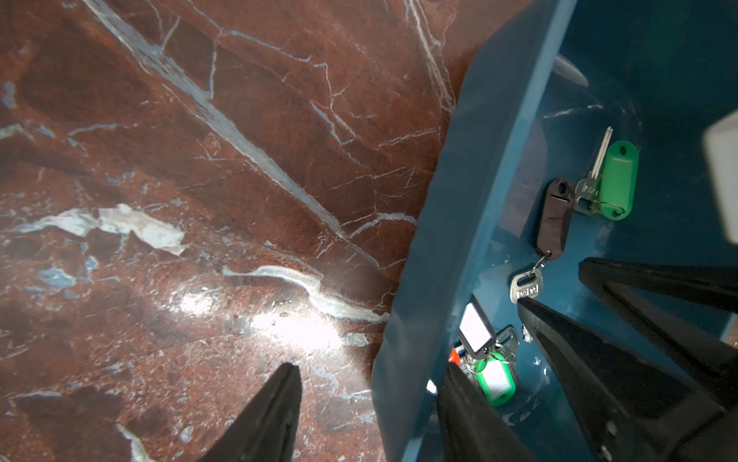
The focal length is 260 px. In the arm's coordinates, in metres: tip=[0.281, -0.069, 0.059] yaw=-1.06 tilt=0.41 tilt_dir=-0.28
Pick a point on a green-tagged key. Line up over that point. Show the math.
Green-tagged key: at (619, 174)
Where the gripper would land: (340, 311)
Offset right in the image ≈ 0.180 m
Offset up in the image ≈ 0.070 m
Image right, in the arm's axes = (cos(yaw), sin(yaw)) = (cos(-1.06), sin(-1.06)) = (0.489, -0.872)
Image up, in the arm's axes = (-sin(yaw), cos(yaw)) = (0.872, 0.489)
Move = offset right × image right + offset up × image up = 0.180 × (0.489, -0.872) + 0.070 × (0.872, 0.489) = (0.149, -0.123) m
Goal = tip + move = (0.281, -0.069) + (0.149, -0.123) = (0.430, -0.192) m
Distance to move = √(0.149² + (-0.123)²) = 0.193 m
Already lined up (within 0.02 m)? 0.193 ≥ 0.02, so no
